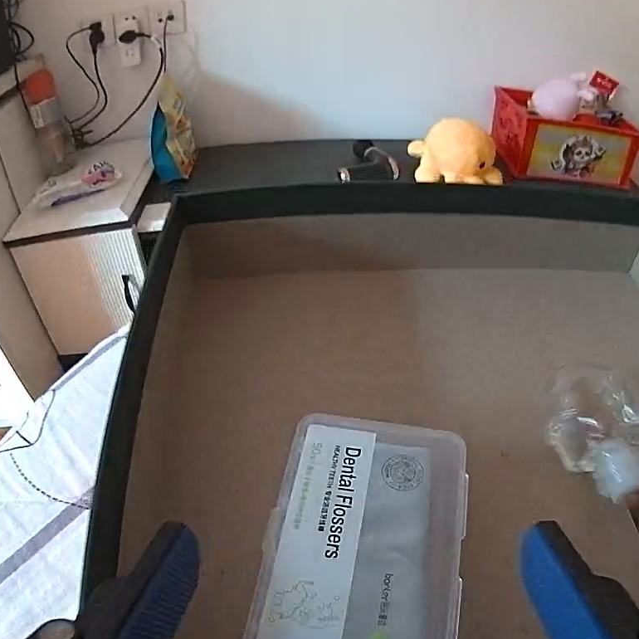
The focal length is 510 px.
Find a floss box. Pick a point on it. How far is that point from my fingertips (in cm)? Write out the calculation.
Where the fingertips would meet: at (355, 525), depth ≈ 13.1 cm
Floss box: at (358, 552), depth ≈ 14.6 cm
Forward = object depth - fingertip depth = 14.6 - 13.1 = 1.5 cm
Right of the fingertips ≈ 0.1 cm
Down from the fingertips ≈ 1.2 cm
Straight-line distance = √(forward² + right² + down²) = √(1.5² + 0.1² + 1.2²) = 1.9 cm
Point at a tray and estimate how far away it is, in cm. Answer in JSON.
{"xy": [136, 380], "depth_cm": 17.0}
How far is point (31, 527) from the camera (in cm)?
17.7
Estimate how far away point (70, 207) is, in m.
0.87
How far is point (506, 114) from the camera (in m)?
1.05
